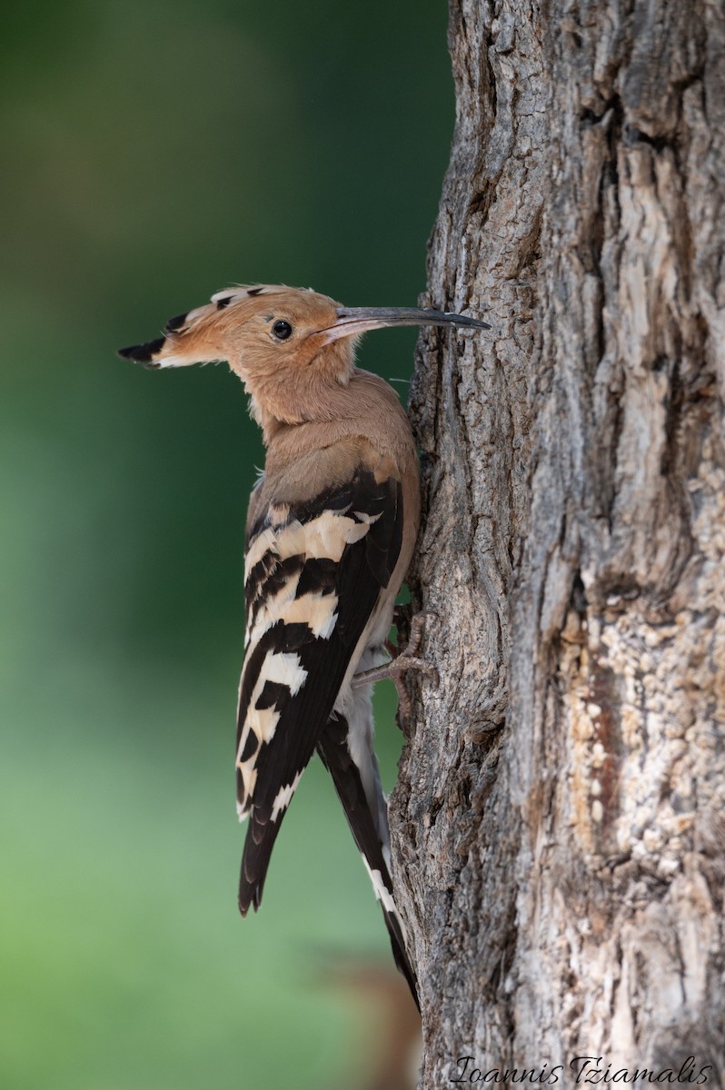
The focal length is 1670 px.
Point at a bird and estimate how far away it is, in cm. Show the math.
Position in the image: (314, 556)
Edges: (298, 289), (412, 992)
Span in pixels = sqrt((412 - 298)^2 + (992 - 289)^2) = 712 px
Real span ≈ 23.0 cm
Distance = focal length * real span / span in pixels = 1670 * 23.0 / 712 = 53.9 cm
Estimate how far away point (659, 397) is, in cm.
39.6
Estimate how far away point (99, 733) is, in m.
0.722
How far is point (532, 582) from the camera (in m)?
0.409
